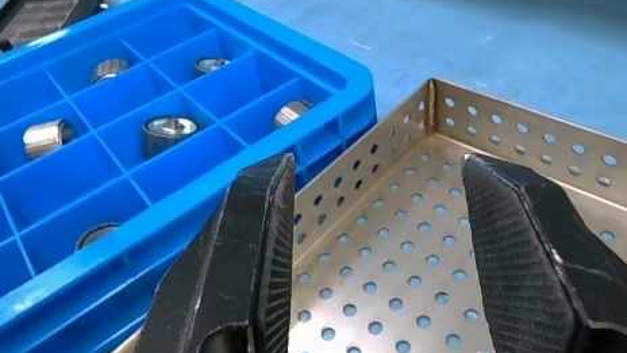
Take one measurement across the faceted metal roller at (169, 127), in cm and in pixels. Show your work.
Physical size ≈ 2.7 cm
Edge pixels: (145, 141), (186, 119)
Apparent size = √((186 − 145)² + (141 − 119)²) = 47 px
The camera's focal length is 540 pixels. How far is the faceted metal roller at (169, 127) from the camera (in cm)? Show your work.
Depth = focal length × physical size / apparent size = 540 × 2.7 / 47 = 31.0 cm
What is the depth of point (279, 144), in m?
0.25
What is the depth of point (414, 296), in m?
0.23
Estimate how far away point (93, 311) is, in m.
0.21
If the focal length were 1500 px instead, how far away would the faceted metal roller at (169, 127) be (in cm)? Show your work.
Depth = focal length × physical size / apparent size = 1500 × 2.7 / 47 = 86.2 cm
